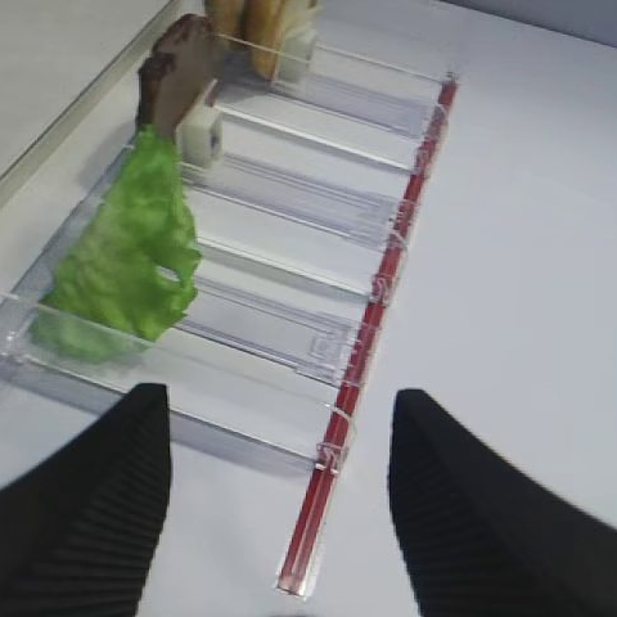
What advance is still needed to bring the fingertips level with the red strip @ (x=369, y=348)? Give it in metres. -> 0.201m
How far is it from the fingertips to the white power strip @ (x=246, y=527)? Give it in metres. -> not in the image
